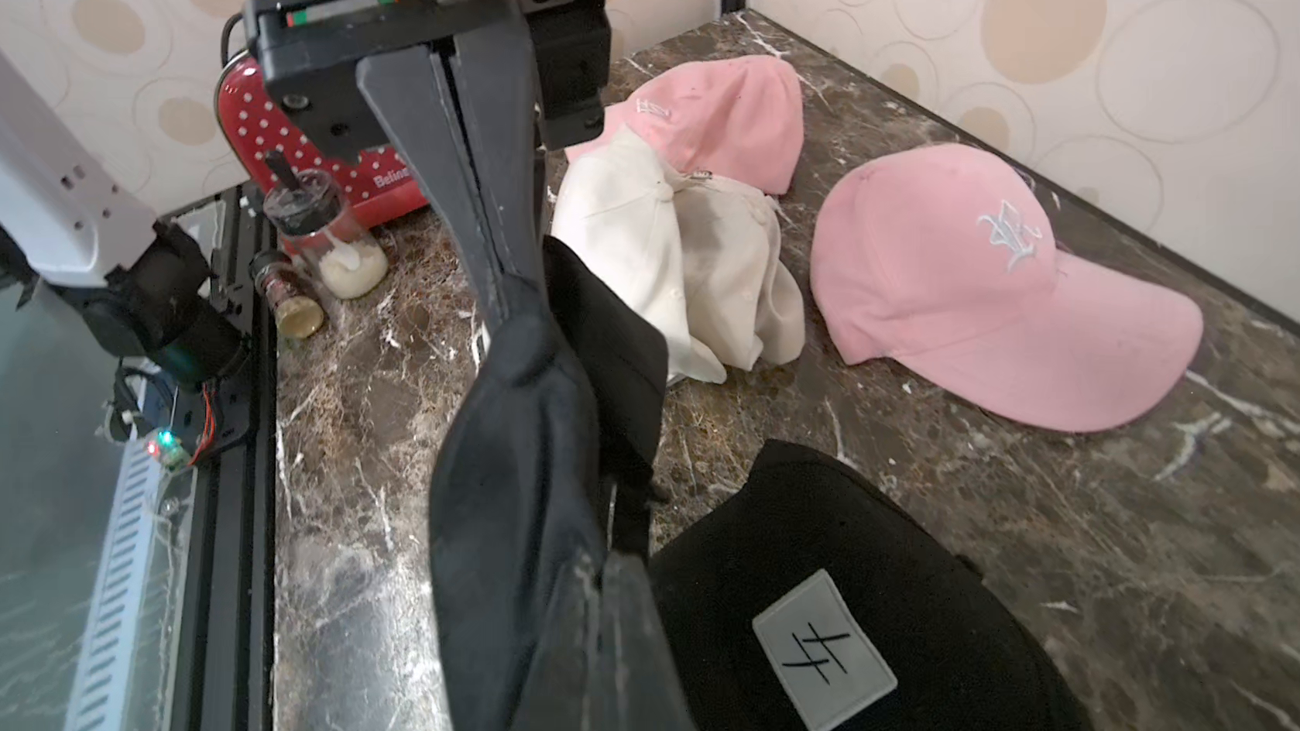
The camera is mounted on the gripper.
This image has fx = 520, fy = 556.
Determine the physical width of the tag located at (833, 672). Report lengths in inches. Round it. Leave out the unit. 2
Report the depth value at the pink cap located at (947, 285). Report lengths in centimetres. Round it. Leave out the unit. 35
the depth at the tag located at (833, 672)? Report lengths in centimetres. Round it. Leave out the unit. 24
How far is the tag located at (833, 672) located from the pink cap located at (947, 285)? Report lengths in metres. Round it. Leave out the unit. 0.24
